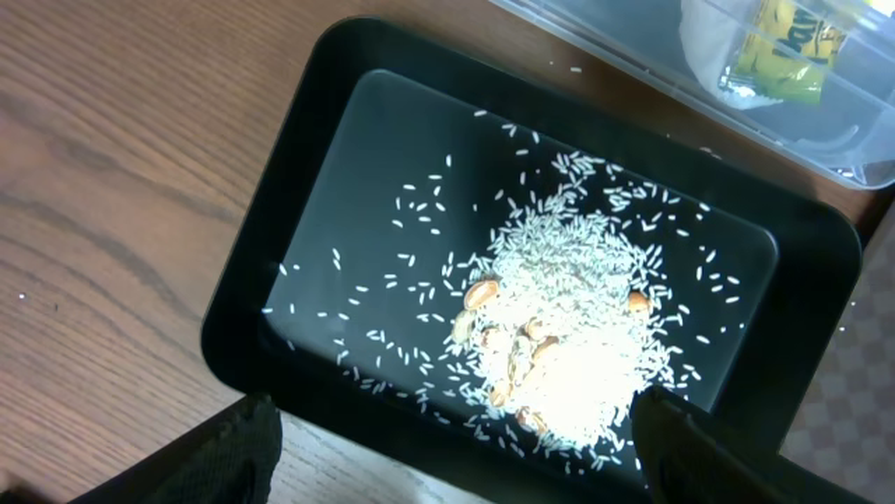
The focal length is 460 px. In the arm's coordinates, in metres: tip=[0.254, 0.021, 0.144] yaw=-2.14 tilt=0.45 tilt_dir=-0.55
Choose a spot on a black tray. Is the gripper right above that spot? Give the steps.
Black tray: at (393, 91)
Spot straight below the gripper: (450, 314)
Error right in the picture ≈ -0.032 m
Error up in the picture ≈ 0.121 m
Picture right, in the arm's axes = (cos(yaw), sin(yaw)) = (cos(-2.14), sin(-2.14)) = (-0.539, -0.842)
Picture up, in the arm's axes = (-sin(yaw), cos(yaw)) = (0.842, -0.539)
Move = error right * picture right + error up * picture up = -0.032 * (-0.539, -0.842) + 0.121 * (0.842, -0.539) = (0.119, -0.038) m
Target = tip + move = (0.254, 0.021) + (0.119, -0.038) = (0.373, -0.017) m
Distance to move = sqrt(0.119^2 + (-0.038)^2) = 0.125 m
Lined up (within 0.02 m)? 0.125 >= 0.02, so no
